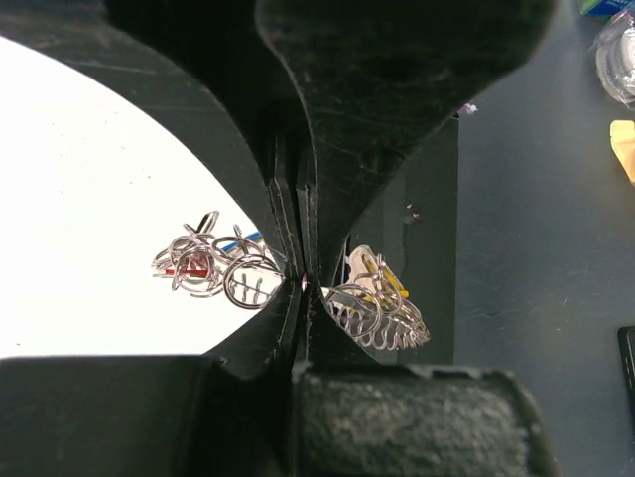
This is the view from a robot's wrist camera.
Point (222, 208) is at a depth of 413 millimetres.
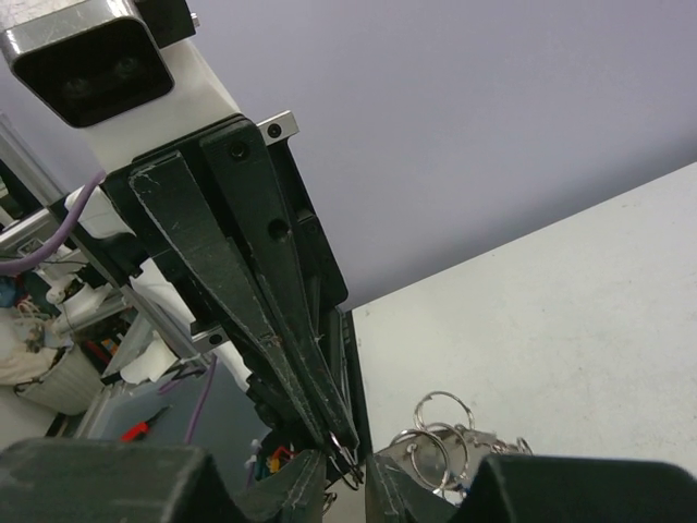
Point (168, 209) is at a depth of 150 millimetres.
